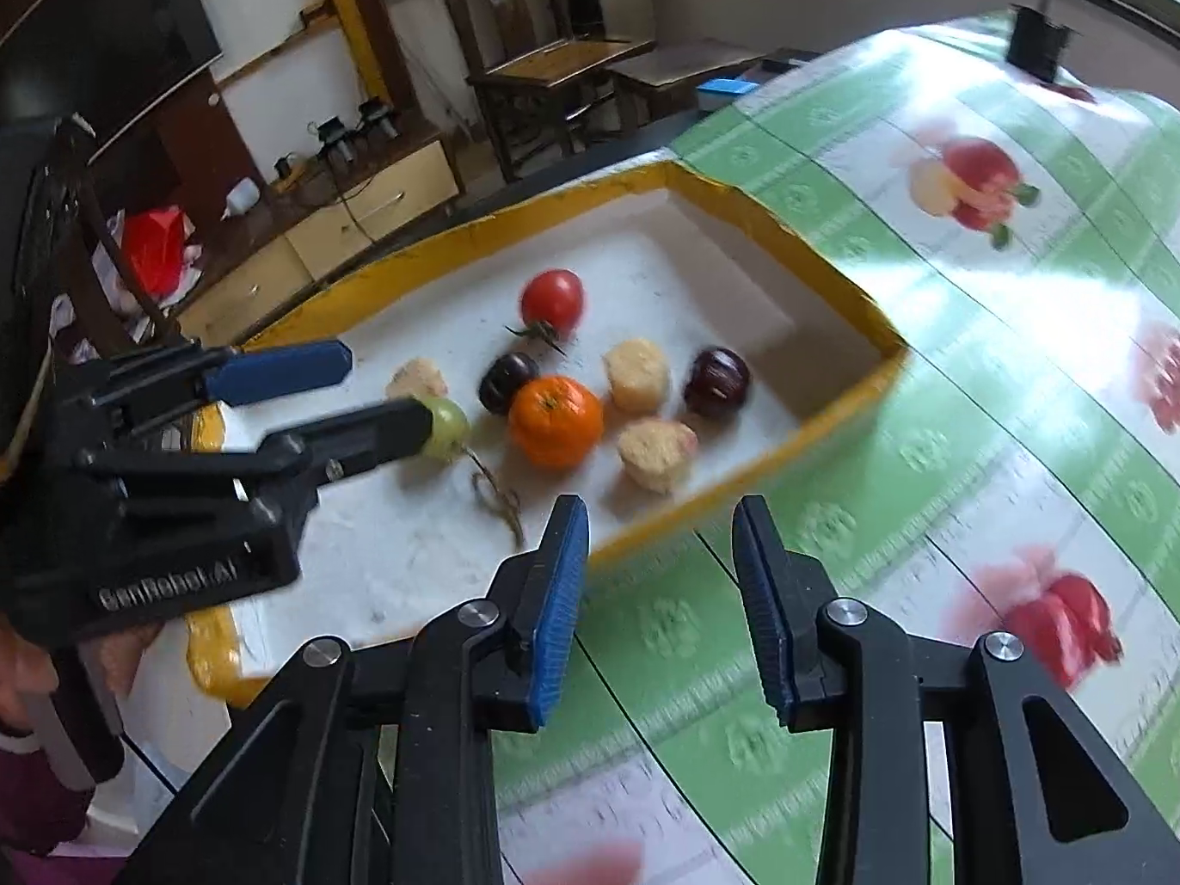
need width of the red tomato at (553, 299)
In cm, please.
about 3.0 centimeters
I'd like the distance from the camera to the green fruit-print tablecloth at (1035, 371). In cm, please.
about 21.3 centimeters
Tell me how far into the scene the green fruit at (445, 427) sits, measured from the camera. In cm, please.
about 20.6 centimeters
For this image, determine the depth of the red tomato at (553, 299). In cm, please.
about 23.3 centimeters
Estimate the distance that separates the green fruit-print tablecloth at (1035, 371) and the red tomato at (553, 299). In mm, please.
about 237 millimeters
